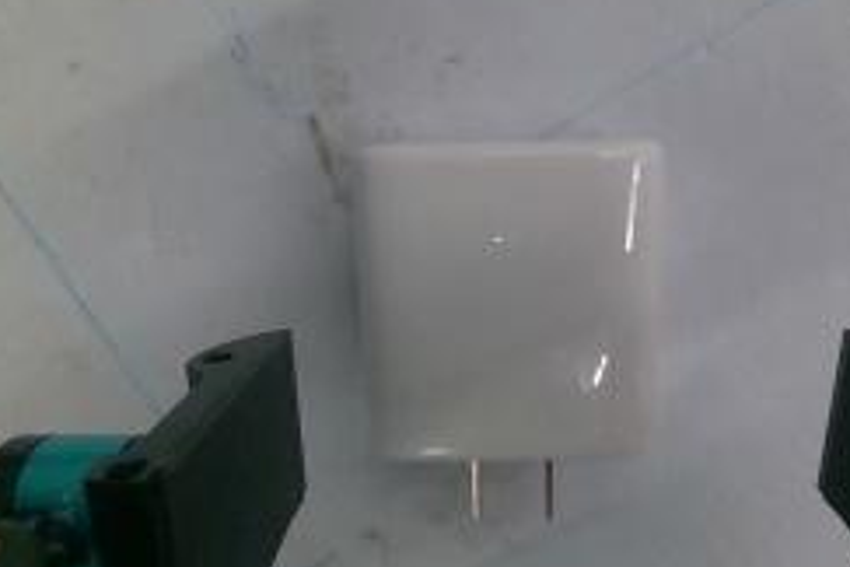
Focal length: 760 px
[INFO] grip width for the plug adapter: 4.3 cm
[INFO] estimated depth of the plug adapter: 10.9 cm
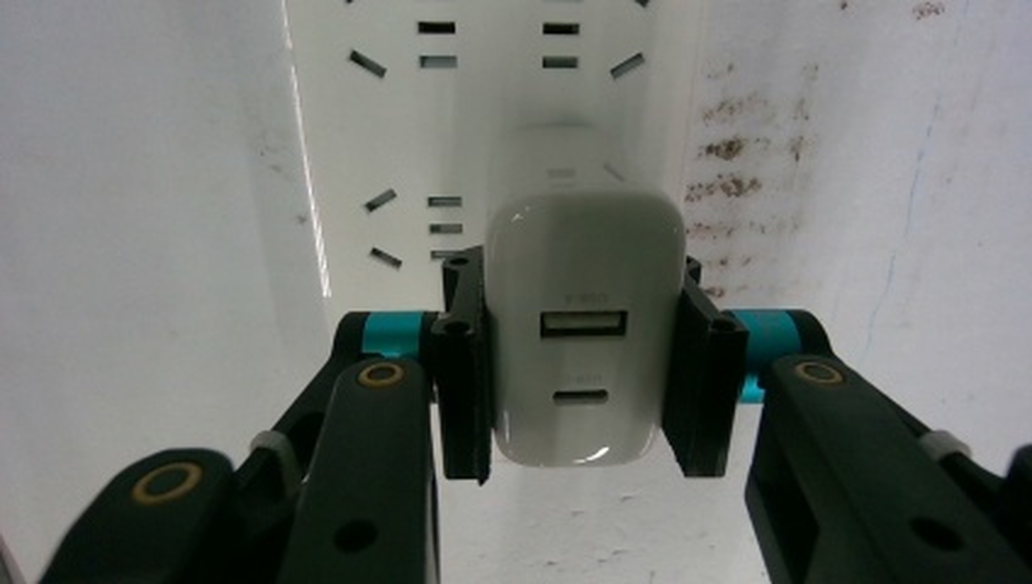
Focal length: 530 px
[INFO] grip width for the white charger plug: 3.3 cm
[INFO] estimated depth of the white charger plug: 8.6 cm
